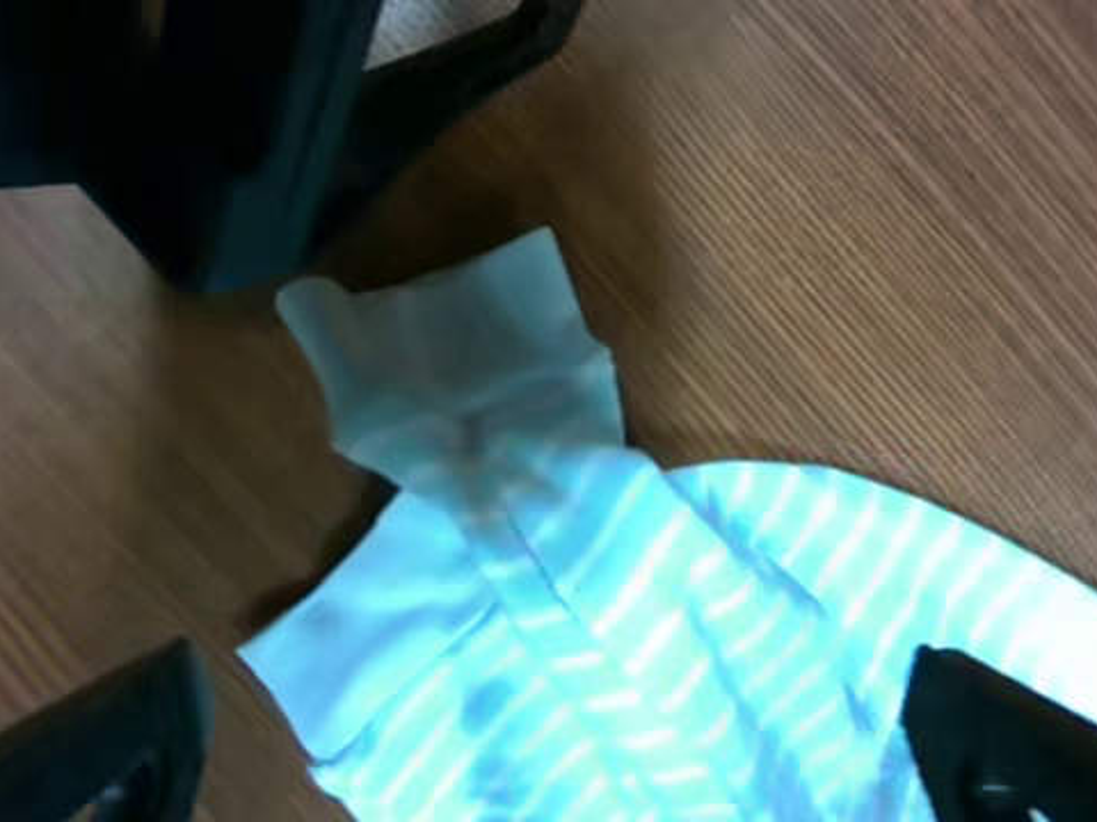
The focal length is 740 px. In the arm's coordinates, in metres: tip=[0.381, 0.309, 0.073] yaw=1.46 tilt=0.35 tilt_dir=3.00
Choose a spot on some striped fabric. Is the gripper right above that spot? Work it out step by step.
Striped fabric: at (609, 635)
Spot straight below the gripper: (571, 557)
Offset right in the image ≈ 0.008 m
Offset up in the image ≈ -0.016 m
Image right, in the arm's axes = (cos(yaw), sin(yaw)) = (cos(1.46), sin(1.46)) = (0.111, 0.994)
Image up, in the arm's axes = (-sin(yaw), cos(yaw)) = (-0.994, 0.111)
Move = offset right * image right + offset up * image up = 0.008 * (0.111, 0.994) + (-0.016) * (-0.994, 0.111) = (0.017, 0.006) m
Goal = tip + move = (0.381, 0.309) + (0.017, 0.006) = (0.398, 0.315) m
Length of the move = sqrt(0.017^2 + 0.006^2) = 0.018 m
Lined up (within 0.02 m)? 0.018 < 0.02, so yes
